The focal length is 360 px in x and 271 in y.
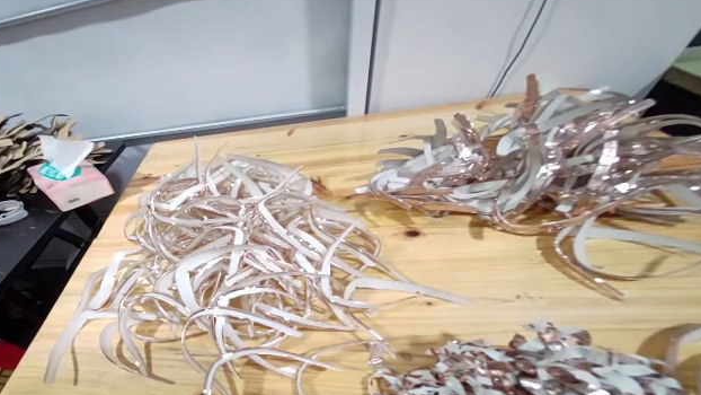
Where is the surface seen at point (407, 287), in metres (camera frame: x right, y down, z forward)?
(0.056, 0.121, 0.381)

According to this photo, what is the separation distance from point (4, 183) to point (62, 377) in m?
0.521

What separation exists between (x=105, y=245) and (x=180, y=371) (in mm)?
295

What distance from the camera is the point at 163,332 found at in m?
0.306

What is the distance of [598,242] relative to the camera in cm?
46.0

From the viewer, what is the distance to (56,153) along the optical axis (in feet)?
1.561

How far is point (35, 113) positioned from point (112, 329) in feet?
2.228

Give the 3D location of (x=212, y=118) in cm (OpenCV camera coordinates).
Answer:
(-29.9, -23.5, 80.7)

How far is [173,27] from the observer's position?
2.336 ft

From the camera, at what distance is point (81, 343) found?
0.277 metres

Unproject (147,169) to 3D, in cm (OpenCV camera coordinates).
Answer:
(-37.1, -8.3, 62.8)

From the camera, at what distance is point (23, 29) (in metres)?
0.628

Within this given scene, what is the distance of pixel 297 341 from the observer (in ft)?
1.016

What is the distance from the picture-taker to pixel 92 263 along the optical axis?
0.405 meters

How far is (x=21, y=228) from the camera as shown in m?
0.434
